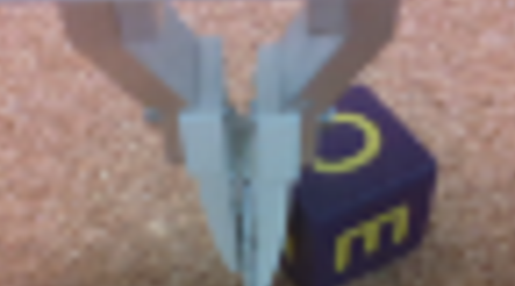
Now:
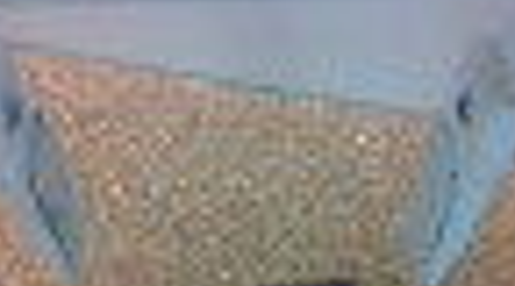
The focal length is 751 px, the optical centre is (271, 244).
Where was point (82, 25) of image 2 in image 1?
out of view
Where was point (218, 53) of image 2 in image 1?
out of view
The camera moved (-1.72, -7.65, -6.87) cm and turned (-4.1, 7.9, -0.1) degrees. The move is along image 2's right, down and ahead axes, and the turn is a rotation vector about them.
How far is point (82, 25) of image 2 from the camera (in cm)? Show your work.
In image 1: out of view, so can't triangulate
Depth ≈ 34.6 cm
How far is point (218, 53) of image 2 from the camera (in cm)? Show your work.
In image 1: out of view, so can't triangulate
Depth ≈ 34.8 cm
